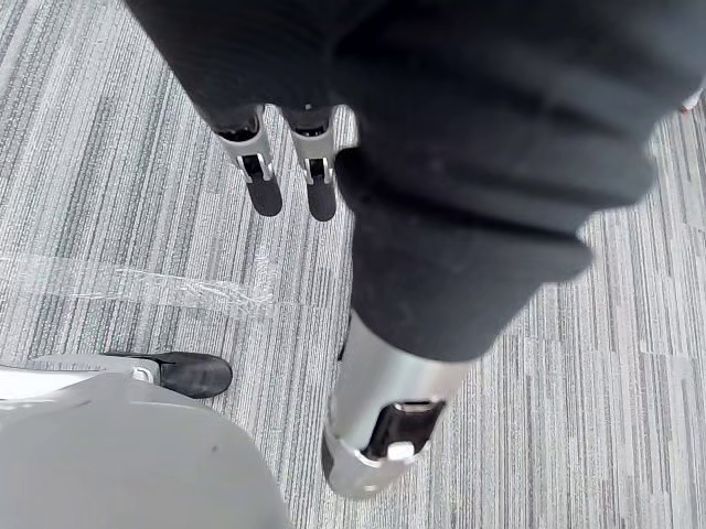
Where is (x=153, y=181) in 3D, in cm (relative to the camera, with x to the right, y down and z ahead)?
(-34.0, -15.1, 54.8)

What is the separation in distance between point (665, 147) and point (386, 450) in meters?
1.687

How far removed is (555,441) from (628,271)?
602 mm

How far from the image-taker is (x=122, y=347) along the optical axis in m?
0.500

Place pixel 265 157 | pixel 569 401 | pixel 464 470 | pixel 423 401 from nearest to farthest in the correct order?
pixel 423 401, pixel 265 157, pixel 464 470, pixel 569 401

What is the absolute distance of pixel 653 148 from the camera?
3.972ft

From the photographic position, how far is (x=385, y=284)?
6.4cm

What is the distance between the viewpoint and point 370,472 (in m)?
0.130

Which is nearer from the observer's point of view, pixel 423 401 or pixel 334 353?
pixel 423 401

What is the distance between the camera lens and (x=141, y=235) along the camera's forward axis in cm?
53.0

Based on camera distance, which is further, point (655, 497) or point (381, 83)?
point (655, 497)

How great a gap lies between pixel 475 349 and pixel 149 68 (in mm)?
732

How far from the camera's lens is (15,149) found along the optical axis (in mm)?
490

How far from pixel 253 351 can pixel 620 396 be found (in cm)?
98.8

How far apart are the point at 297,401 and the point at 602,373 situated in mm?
829

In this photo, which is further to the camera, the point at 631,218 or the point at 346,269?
the point at 631,218

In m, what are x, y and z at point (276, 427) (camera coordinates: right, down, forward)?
(-0.143, 0.253, 0.556)

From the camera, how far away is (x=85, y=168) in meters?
0.519

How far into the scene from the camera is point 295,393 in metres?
0.575

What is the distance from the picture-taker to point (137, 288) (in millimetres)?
517

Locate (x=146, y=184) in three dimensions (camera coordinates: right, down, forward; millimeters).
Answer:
(-349, -144, 543)

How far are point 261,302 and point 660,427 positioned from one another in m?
1.206

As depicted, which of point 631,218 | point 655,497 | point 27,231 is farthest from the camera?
point 631,218
